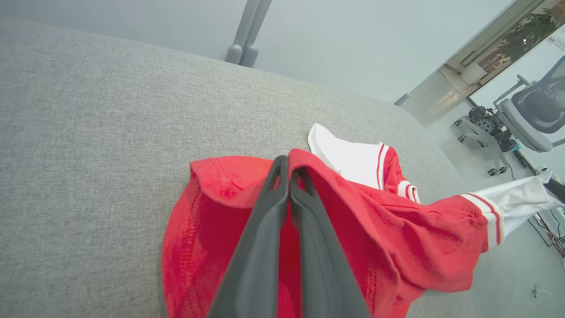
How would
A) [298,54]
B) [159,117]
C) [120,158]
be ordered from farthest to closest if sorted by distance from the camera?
[298,54]
[159,117]
[120,158]

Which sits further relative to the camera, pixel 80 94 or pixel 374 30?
pixel 374 30

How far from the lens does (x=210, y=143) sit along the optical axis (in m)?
0.202

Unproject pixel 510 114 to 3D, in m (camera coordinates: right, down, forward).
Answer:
(1.713, -0.285, 1.526)

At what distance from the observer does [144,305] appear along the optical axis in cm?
12.1

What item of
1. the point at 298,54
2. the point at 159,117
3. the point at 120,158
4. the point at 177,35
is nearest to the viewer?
the point at 120,158

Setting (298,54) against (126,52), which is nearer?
(126,52)

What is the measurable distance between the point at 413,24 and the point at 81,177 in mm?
922

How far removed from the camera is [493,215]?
21.3 centimetres

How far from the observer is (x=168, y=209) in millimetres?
154

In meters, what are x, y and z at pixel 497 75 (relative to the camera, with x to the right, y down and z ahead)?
(2.741, -0.974, 2.604)

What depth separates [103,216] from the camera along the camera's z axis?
0.438ft

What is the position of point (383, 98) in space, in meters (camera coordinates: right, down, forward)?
(0.490, -0.261, 1.034)

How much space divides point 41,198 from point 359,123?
0.392 m

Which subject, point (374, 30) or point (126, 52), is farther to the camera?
point (374, 30)

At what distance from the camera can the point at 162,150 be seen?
176mm

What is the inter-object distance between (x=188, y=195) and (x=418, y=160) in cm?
43.7

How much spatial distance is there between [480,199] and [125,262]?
1.093 feet

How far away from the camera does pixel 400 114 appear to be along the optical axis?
0.546 meters

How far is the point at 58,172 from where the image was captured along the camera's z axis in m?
0.134

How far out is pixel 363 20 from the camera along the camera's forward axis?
0.638 m

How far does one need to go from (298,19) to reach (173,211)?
0.597 m

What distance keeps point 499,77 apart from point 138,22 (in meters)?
3.790
